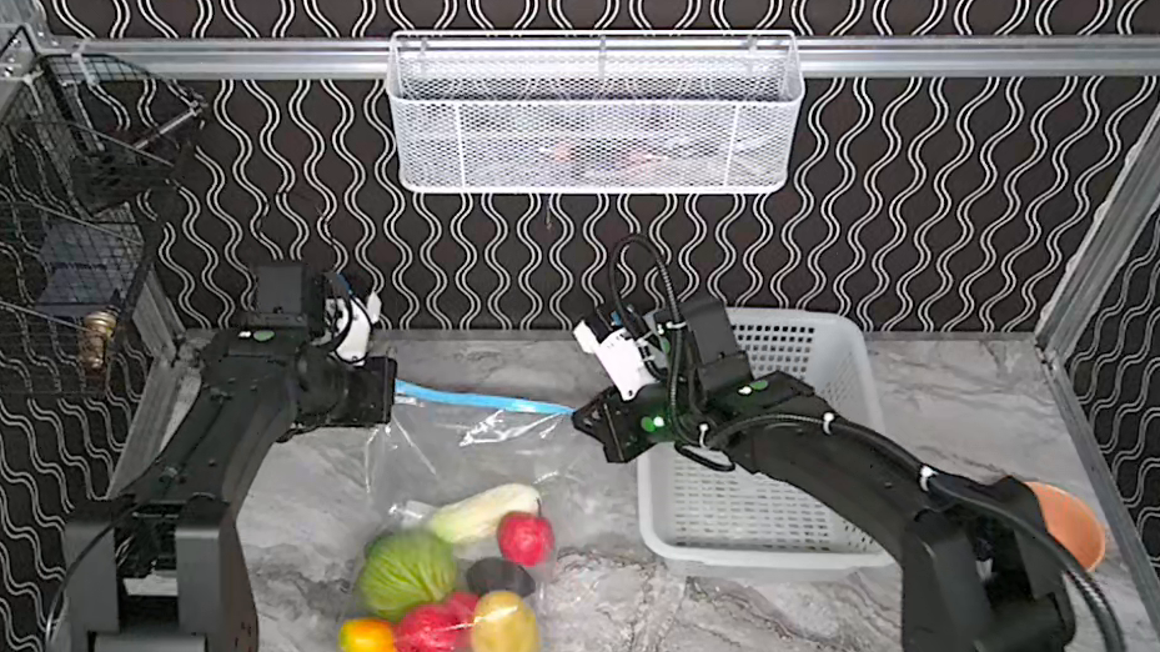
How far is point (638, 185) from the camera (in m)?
0.930
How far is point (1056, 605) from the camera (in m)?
0.599
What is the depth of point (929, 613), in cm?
57.8
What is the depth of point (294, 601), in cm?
98.8
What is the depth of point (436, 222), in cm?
114.5
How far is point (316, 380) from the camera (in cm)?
76.4
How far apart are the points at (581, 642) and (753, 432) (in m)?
0.338
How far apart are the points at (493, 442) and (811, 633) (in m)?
0.385
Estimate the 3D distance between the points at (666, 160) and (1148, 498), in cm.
69.9
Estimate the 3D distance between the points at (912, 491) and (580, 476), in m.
0.517
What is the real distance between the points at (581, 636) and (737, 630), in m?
0.162
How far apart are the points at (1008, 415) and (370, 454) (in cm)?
77.8
